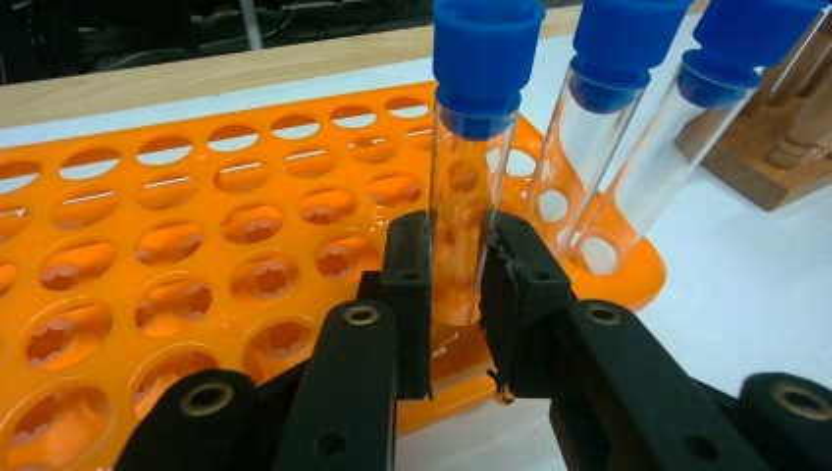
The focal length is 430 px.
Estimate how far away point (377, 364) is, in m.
0.062
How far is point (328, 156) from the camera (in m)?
0.152
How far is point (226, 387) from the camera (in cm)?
6.1
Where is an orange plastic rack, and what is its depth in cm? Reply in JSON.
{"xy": [191, 230], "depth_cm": 12.5}
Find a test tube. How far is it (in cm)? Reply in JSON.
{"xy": [624, 32], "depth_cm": 6.7}
